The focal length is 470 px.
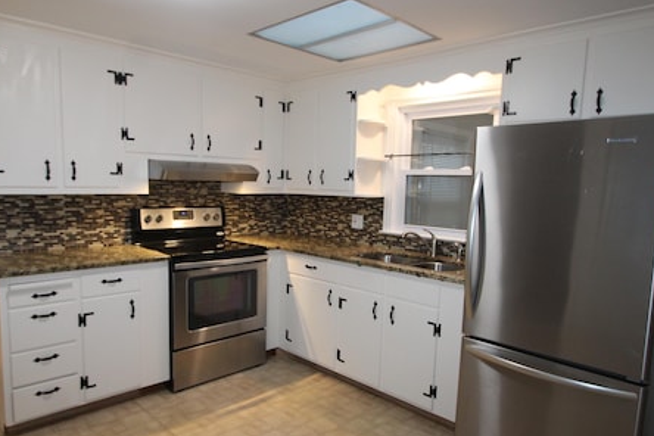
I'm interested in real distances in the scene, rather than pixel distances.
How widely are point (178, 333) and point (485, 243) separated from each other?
206 centimetres

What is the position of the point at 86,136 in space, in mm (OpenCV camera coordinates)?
(-1530, -515, 2969)

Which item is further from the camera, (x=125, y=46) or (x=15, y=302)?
(x=125, y=46)

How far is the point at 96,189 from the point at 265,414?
71.3 inches

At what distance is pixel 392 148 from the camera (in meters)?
3.84

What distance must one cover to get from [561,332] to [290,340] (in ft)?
7.15

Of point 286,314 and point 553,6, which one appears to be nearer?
point 553,6

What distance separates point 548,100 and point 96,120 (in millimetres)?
2711

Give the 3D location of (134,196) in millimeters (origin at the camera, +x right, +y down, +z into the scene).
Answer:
(-1454, -157, 3522)

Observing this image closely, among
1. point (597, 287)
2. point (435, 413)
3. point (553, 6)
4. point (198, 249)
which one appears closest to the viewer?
point (597, 287)

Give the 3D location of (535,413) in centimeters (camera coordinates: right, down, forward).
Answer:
(94, 89, 211)

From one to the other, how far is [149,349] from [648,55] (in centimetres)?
323

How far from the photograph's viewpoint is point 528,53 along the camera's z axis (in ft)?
8.90

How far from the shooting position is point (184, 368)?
3144mm

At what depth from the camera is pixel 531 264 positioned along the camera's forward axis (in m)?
2.10

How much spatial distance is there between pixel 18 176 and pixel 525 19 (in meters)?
2.95

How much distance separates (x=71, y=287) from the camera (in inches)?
104

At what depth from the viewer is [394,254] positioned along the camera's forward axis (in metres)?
3.62

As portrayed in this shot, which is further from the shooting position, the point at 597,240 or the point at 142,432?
the point at 142,432

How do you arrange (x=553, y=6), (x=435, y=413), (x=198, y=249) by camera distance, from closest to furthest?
1. (x=553, y=6)
2. (x=435, y=413)
3. (x=198, y=249)

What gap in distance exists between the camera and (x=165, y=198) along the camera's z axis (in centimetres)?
370

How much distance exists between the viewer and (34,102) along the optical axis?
275 cm

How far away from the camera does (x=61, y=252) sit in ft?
10.0
